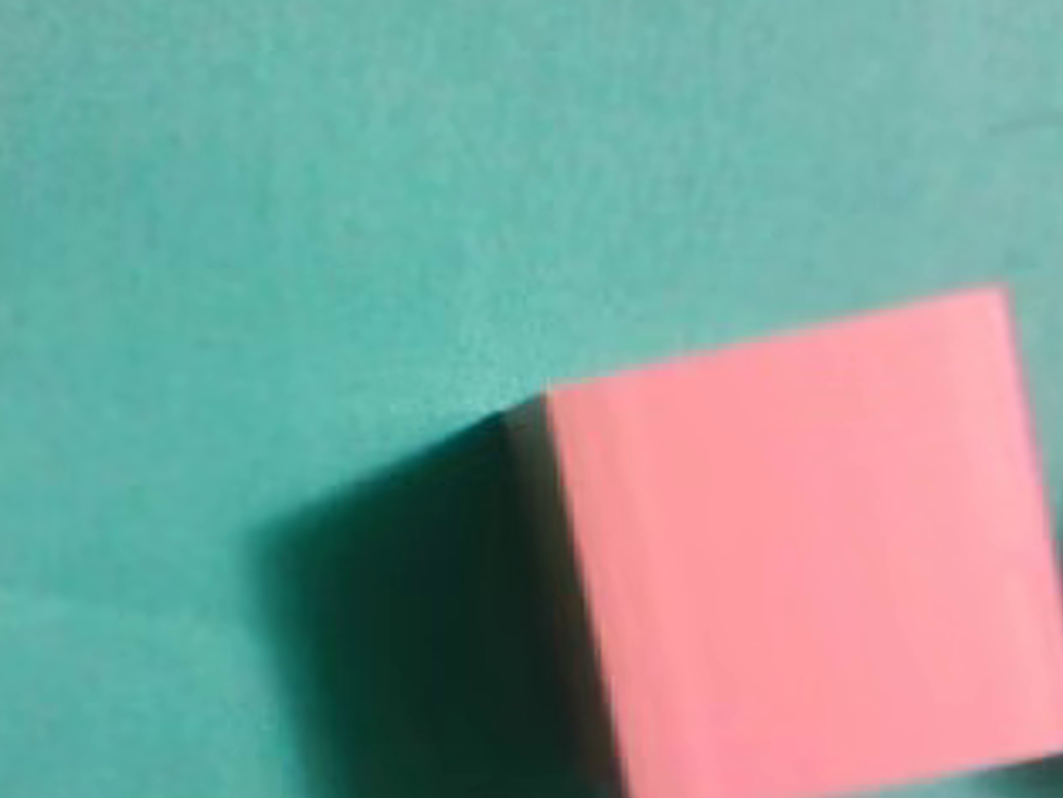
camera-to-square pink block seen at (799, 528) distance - 10.8 centimeters.
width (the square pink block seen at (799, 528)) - 3.1 centimeters.
